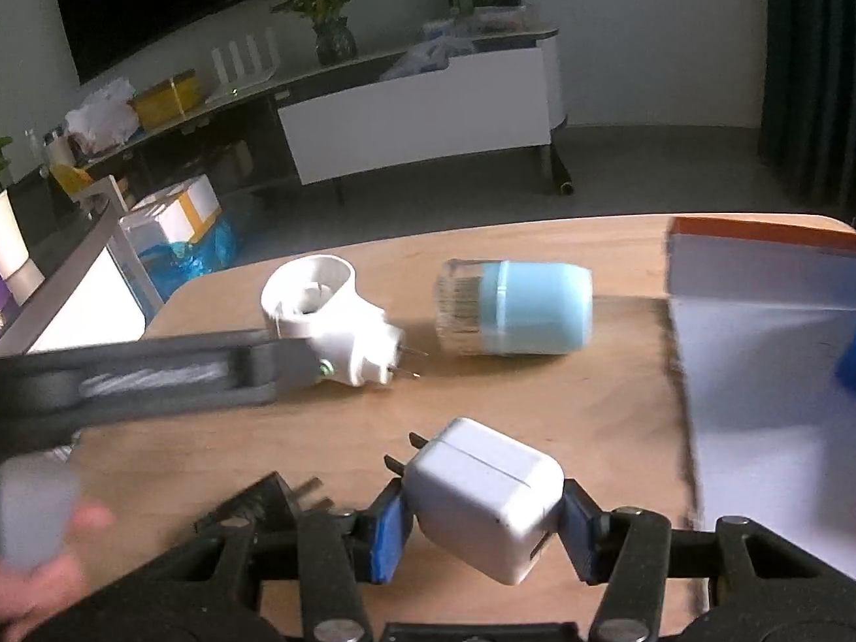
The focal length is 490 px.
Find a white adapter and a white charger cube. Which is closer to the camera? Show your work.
White adapter: pixel (308, 298), depth ≈ 22.7 cm
White charger cube: pixel (483, 495), depth ≈ 11.0 cm
Compare the depths: 11.0 < 22.7
Answer: white charger cube
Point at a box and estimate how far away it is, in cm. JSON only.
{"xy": [181, 212], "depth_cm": 98.0}
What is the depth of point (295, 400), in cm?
24.3
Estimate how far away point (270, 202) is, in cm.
138.3
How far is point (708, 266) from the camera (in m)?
0.235
